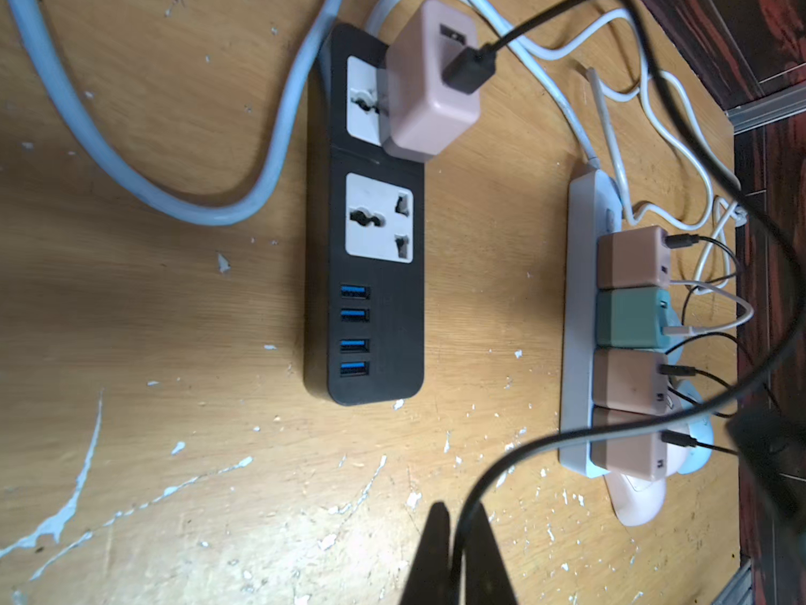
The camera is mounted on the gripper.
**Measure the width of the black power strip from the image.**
0.055 m

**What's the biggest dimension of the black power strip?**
0.156 m

